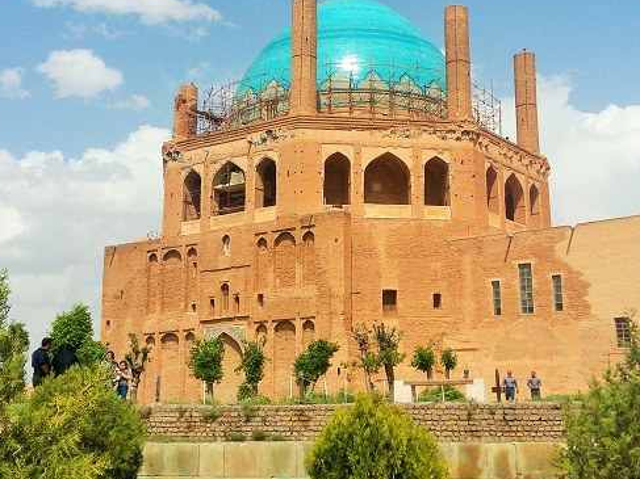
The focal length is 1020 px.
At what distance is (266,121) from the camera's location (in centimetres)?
3469

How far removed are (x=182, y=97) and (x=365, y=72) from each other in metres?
7.32

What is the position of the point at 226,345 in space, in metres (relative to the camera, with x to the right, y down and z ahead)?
(-3.08, 3.50, 33.90)

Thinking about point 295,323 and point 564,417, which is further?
point 295,323

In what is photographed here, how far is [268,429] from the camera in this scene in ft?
63.5

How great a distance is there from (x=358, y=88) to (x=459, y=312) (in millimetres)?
9162

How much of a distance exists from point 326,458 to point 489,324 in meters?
16.9

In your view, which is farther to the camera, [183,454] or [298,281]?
[298,281]

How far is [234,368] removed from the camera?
110 ft

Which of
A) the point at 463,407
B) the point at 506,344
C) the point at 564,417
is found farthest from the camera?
the point at 506,344

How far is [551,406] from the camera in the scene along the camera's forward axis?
17.4 m

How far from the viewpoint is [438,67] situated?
124 feet

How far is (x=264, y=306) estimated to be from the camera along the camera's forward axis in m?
33.2

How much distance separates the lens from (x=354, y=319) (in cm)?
3190

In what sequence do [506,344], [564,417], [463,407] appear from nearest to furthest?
1. [564,417]
2. [463,407]
3. [506,344]

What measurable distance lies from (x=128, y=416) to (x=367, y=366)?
42.6ft

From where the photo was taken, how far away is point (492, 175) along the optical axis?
35.8 meters

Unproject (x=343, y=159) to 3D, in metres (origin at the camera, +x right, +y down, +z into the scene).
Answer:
(0.82, -2.79, 35.27)

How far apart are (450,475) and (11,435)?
27.0 ft

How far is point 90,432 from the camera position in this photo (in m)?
15.8

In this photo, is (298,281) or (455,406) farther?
(298,281)

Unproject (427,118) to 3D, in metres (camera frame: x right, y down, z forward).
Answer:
(3.72, -4.17, 34.91)

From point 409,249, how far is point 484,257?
2556 millimetres
